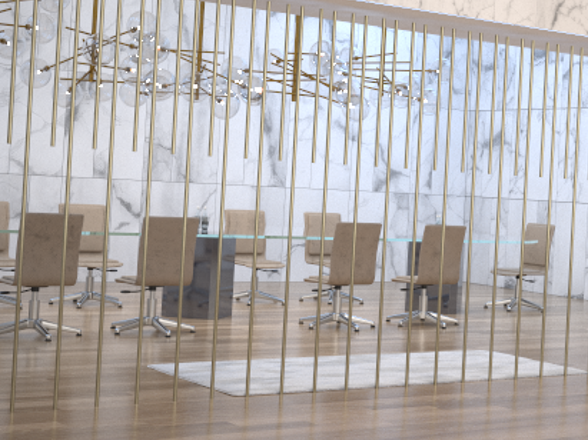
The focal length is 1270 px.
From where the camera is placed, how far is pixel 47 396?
7.77 m

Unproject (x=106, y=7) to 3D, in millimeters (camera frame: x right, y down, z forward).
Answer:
(-2228, -2556, 15557)

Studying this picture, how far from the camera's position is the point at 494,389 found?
28.1ft

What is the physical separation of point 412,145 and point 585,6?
906 cm

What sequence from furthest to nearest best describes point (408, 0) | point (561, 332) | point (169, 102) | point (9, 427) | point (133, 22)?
point (169, 102)
point (561, 332)
point (133, 22)
point (408, 0)
point (9, 427)

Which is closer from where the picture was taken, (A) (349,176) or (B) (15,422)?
(B) (15,422)

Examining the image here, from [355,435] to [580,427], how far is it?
1.38 m

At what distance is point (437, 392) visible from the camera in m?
8.38

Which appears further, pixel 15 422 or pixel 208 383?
pixel 208 383

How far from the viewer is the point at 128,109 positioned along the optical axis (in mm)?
15762

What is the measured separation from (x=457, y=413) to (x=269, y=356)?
8.14 feet

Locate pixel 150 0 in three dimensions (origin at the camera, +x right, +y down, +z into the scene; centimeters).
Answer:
(-174, -270, 1583)

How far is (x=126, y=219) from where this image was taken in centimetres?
1583

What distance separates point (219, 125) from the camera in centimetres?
1638

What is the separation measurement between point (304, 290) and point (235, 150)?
6.91ft

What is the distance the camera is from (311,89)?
55.8 ft

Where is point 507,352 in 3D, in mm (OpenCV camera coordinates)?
(1786, 1114, 10574)

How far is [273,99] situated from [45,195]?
10.7 ft

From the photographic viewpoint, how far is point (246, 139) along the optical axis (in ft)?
25.8

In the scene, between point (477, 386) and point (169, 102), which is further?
point (169, 102)

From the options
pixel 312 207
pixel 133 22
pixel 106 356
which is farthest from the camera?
pixel 312 207

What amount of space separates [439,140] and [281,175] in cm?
264

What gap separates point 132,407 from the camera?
7.48 m
